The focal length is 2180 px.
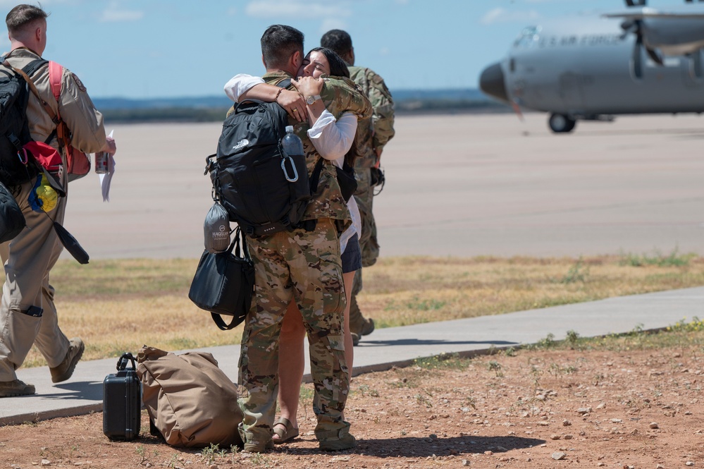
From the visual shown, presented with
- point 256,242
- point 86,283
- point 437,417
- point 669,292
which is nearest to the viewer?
point 256,242

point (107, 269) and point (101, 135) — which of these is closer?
point (101, 135)

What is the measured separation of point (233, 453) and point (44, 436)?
1.32 metres

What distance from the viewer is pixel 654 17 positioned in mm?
72750

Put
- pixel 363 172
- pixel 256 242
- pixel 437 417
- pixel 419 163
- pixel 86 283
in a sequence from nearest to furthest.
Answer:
1. pixel 256 242
2. pixel 437 417
3. pixel 363 172
4. pixel 86 283
5. pixel 419 163

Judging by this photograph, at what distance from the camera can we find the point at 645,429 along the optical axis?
11.8 meters

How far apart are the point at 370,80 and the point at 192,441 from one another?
552 centimetres

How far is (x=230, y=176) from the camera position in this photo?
10.0 m

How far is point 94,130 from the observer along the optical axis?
12.6 meters

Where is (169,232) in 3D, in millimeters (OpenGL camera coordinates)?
(-2978, 34, -35594)

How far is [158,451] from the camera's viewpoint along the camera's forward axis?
10.8 metres

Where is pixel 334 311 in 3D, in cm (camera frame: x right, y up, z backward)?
(-8, -37, -1049)

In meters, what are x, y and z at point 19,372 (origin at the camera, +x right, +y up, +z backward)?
(-2.26, -0.94, -14.81)

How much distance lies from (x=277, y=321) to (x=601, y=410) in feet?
9.40

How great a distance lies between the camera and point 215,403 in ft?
35.7

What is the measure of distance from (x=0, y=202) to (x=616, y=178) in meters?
42.0

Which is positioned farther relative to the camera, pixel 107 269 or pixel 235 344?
pixel 107 269

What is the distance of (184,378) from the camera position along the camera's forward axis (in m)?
11.0

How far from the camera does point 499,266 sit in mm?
26328

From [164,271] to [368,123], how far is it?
39.3 feet

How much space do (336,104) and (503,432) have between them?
2.32m

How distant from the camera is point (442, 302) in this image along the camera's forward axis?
21.8 meters

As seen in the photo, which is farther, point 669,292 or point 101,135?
point 669,292
